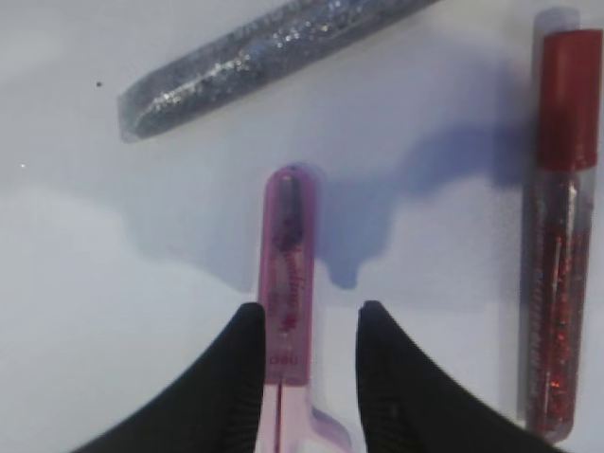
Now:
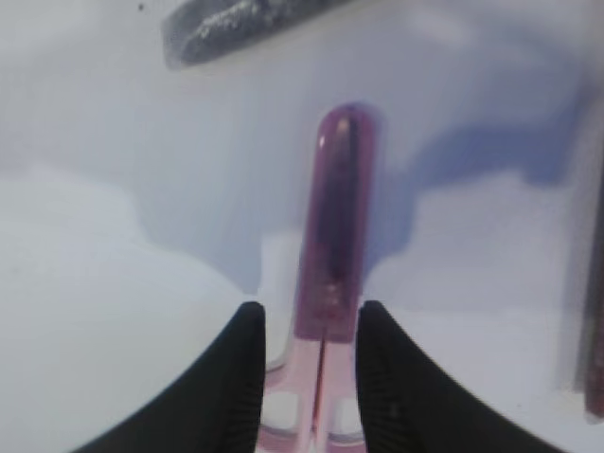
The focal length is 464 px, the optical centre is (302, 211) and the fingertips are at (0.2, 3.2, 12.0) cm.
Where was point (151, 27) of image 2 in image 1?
[110, 103]
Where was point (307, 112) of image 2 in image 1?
[253, 173]
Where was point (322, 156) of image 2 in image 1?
[270, 212]
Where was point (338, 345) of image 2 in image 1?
[294, 389]
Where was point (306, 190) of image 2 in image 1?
[257, 243]
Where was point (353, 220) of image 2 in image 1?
[301, 269]
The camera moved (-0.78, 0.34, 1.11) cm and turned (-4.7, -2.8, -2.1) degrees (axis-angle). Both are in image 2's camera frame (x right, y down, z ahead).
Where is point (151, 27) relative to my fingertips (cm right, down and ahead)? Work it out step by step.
Match in image 1: (110, 103)
Lens distortion: small
Corrected for the turn = (110, 103) rotated by (4.7, 2.8, 2.1) degrees = (137, 58)
Disparity in y = 58 - 27 = 31 px
Pixels from centre = 58 - 211 = -153 px
Depth = (focal length · move down - pixels from centre · move ahead) / disparity = (464 · 0.34 - (-153) · 1.11) / 31 = (157.76 - (-169.83)) / 31 = 327.59 / 31 = 10.6 cm
Right of the camera = (x - centre x) · depth / focal length = (151 - 302) · 10.6 / 464 = -3.4 cm
Down from the camera = (y - centre y) · depth / focal length = (27 - 211) · 10.6 / 464 = -4.2 cm
From the fingertips = (right, down, depth) - fingertips = (-3.4, -4.2, 10.6) - (0.2, 3.2, 12.0) = (-3.6, -7.4, -1.4) cm
If I closed now, would that point be between the fingertips? no
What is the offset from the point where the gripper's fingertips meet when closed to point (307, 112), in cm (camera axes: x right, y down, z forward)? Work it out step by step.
Match in image 1: (253, 173)
Lens distortion: small
Corrected for the turn = (253, 173) rotated by (4.7, 2.8, 2.1) degrees = (278, 133)
Disparity in x = 278 - 307 = -29 px
Pixels from centre = 278 - 302 = -24 px
Depth = (focal length · move right - pixels from centre · move ahead) / disparity = (464 · (-0.78) - (-24) · 1.11) / (-29) = (-361.92 - (-26.64)) / (-29) = -335.28 / (-29) = 11.6 cm
Right of the camera = (x - centre x) · depth / focal length = (307 - 302) · 11.6 / 464 = 0.1 cm
Down from the camera = (y - centre y) · depth / focal length = (112 - 211) · 11.6 / 464 = -2.5 cm
From the fingertips = (right, down, depth) - fingertips = (0.1, -2.5, 11.6) - (0.2, 3.2, 12.0) = (-0.1, -5.7, -0.4) cm
If I closed now, would that point be between the fingertips? no
